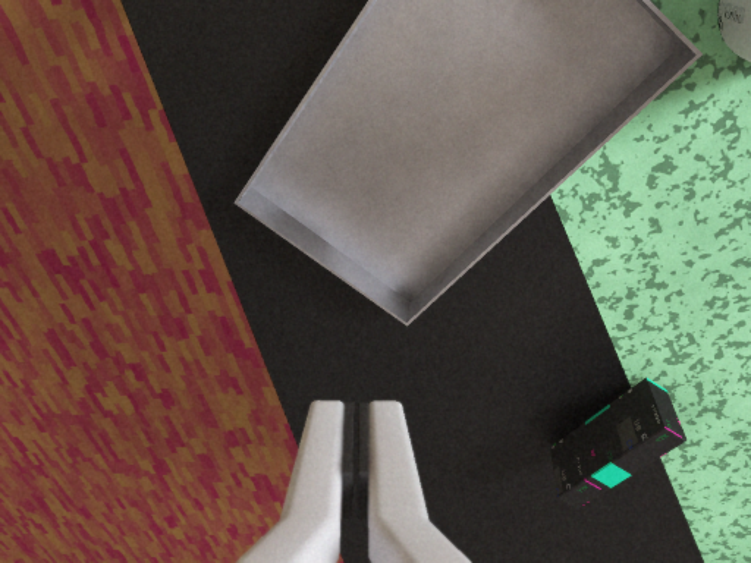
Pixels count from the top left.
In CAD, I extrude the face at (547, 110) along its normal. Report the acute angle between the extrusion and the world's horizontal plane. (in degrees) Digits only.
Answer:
90
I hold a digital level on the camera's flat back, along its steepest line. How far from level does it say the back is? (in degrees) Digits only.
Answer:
34
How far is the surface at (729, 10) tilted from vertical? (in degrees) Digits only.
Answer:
0
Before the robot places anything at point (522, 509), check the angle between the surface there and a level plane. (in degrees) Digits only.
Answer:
0
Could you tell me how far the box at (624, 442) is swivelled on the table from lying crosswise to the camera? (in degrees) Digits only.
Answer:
59
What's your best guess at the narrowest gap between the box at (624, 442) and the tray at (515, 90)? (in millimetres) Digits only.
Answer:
145
